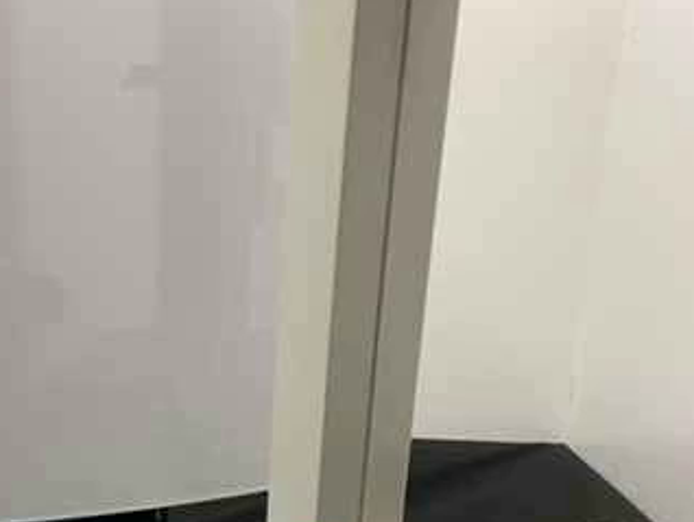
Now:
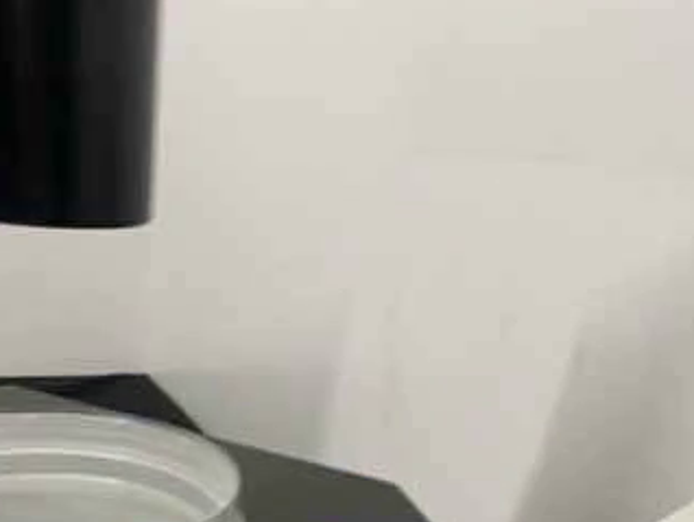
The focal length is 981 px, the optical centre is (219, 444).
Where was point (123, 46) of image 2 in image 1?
out of view
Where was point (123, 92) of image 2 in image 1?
out of view
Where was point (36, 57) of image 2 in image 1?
out of view
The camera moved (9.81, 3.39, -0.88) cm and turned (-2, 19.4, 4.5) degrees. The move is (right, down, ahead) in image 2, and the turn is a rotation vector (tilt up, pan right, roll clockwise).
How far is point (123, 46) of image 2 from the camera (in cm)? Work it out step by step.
Same point in image 1: out of view, so can't triangulate
Depth: about 20.7 cm
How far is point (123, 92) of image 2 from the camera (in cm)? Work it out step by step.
Same point in image 1: out of view, so can't triangulate
Depth: about 21.0 cm
